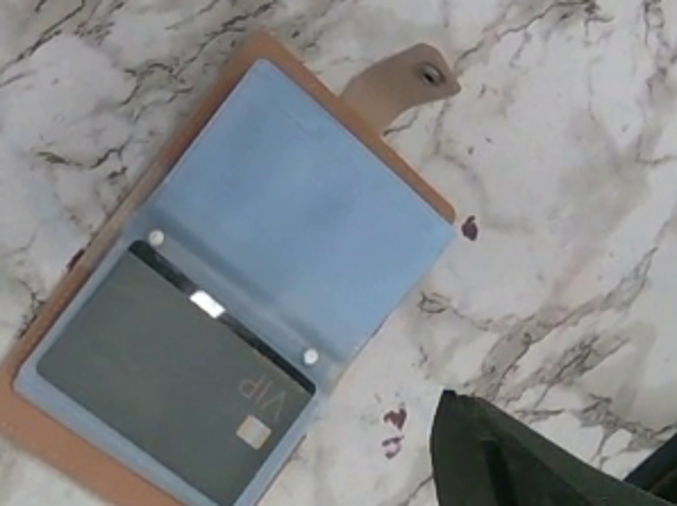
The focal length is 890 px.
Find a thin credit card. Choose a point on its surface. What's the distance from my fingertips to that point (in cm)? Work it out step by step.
Where the fingertips would meet: pixel (203, 416), depth ≈ 14.9 cm
Thin credit card: pixel (153, 355), depth ≈ 29.5 cm
Ahead = object depth − fingertip depth = 29.5 − 14.9 = 14.6 cm
Right of the fingertips ≈ -2.3 cm
Down from the fingertips ≈ -0.2 cm
Total distance = √(ahead² + right² + down²) = √(14.6² + (-2.3)² + (-0.2)²) = 14.8 cm
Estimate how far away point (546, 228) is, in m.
0.364
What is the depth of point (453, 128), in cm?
34.2
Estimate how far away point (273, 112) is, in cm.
29.1
